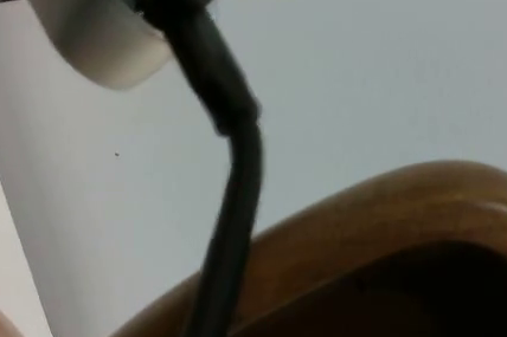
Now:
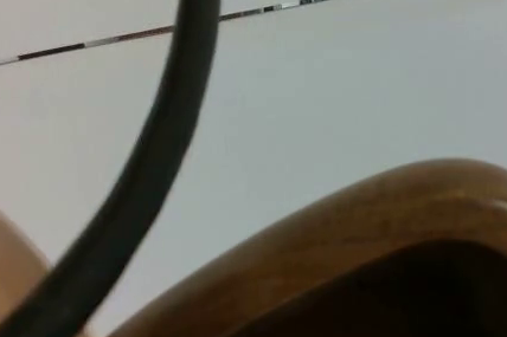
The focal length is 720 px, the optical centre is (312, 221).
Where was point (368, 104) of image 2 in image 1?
[459, 37]
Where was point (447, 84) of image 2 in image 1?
out of view
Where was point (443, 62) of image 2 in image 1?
out of view
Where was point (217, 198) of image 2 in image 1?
[306, 120]
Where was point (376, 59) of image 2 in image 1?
out of view
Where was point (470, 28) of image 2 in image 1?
out of view
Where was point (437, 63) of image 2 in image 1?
out of view
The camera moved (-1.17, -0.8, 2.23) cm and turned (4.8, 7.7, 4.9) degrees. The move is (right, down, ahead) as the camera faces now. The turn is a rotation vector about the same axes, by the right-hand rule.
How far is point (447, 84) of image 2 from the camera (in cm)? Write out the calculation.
In image 1: out of view, so can't triangulate
Estimated depth ≈ 36.6 cm
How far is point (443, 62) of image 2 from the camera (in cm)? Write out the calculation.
In image 1: out of view, so can't triangulate
Estimated depth ≈ 36.2 cm
